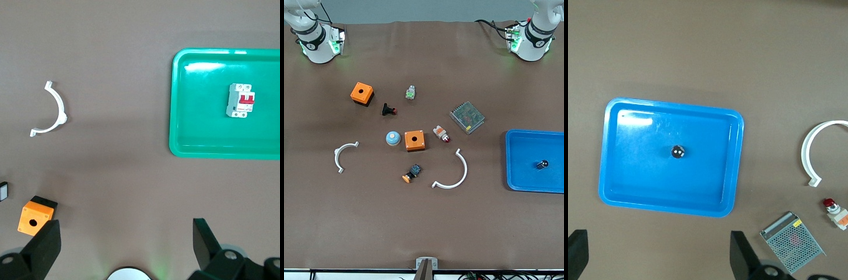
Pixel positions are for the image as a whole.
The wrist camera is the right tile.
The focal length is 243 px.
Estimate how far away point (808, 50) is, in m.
0.595
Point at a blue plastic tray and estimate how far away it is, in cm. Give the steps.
Pixel: (618, 187)
Opposite edges: (601, 149), (739, 165)
Apparent size = sqrt((739 - 601)**2 + (165 - 149)**2) = 139 px
Actual size ~ 33.7 cm
Depth = focal length * actual size / apparent size = 243 * 33.7 / 139 = 58.9 cm
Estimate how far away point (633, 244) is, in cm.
62.7
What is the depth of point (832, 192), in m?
0.619
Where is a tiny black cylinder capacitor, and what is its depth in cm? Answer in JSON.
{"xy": [678, 151], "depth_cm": 55.6}
